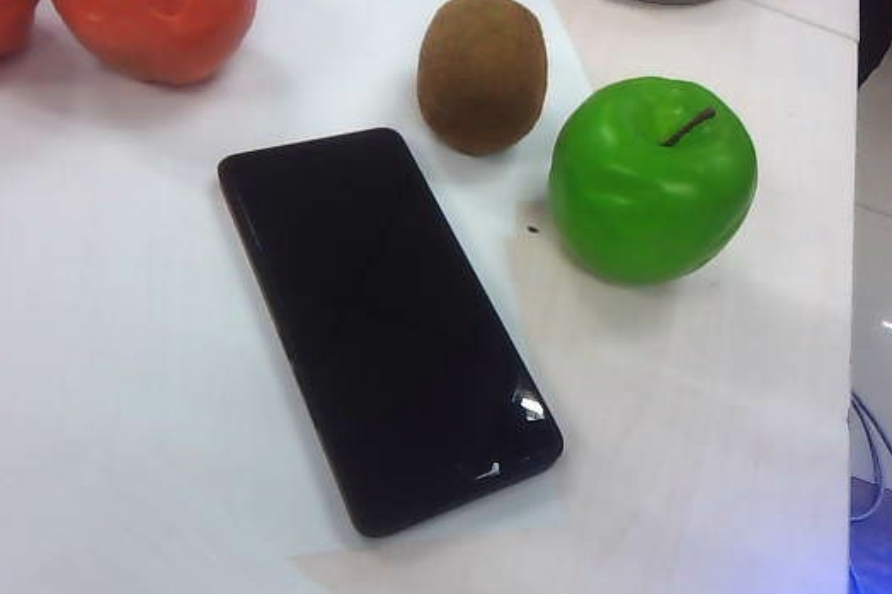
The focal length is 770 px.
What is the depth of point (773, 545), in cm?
28.7
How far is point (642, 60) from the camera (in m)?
0.422
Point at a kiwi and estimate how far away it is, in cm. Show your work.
Pixel: (484, 51)
Edges: (417, 74), (545, 74)
Size in the image = 545 - 417 = 128 px
Physical size: about 5.5 cm
Distance from the camera = focal length * physical size / size in the image = 770 * 5.5 / 128 = 33.1 cm
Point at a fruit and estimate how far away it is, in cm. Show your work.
Pixel: (654, 165)
Edges: (550, 180), (754, 180)
Size in the image = 754 - 550 = 204 px
Physical size: about 7.7 cm
Distance from the camera = focal length * physical size / size in the image = 770 * 7.7 / 204 = 29.1 cm
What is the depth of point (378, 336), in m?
0.287
